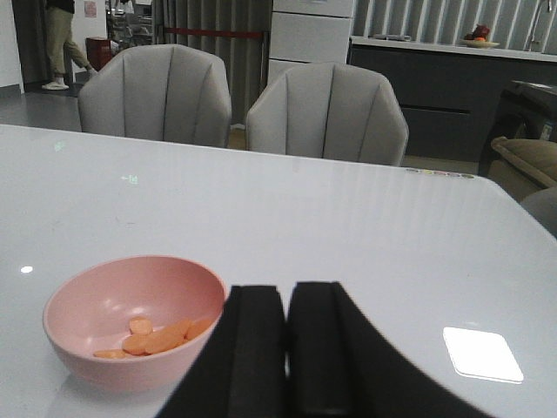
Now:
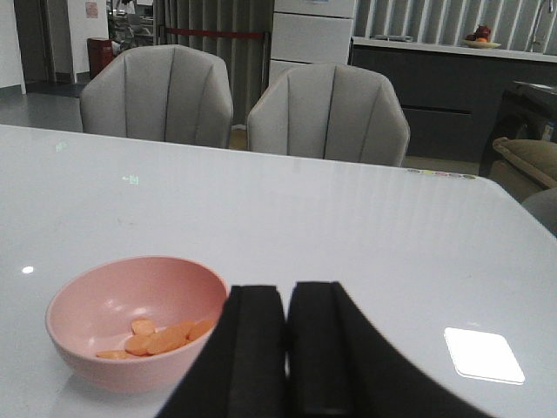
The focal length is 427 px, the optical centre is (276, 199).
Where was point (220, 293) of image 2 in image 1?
[219, 293]
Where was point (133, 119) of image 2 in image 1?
[132, 119]
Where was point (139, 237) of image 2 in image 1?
[137, 236]
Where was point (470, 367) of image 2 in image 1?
[469, 366]
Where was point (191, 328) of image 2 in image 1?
[188, 327]
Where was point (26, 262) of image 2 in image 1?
[24, 262]
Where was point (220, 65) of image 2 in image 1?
[219, 65]
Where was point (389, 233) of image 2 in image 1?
[388, 233]
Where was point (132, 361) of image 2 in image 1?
[130, 361]
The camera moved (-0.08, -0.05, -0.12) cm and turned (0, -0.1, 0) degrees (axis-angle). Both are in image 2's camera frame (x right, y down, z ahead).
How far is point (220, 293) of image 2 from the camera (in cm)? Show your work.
Match in image 1: (219, 293)
Lens distortion: small
With the camera's turn undone = (219, 293) rotated by (0, 0.1, 0) degrees = (220, 293)
Parallax in x = 220 − 220 = 0 px, too small to triangulate
Depth by eye ≈ 37.5 cm
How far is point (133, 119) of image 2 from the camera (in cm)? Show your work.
Match in image 1: (132, 119)
Lens distortion: small
With the camera's turn undone = (132, 119) rotated by (0, 0.1, 0) degrees = (133, 119)
Parallax in x = 133 − 133 = 0 px, too small to triangulate
Depth by eye ≈ 141.0 cm
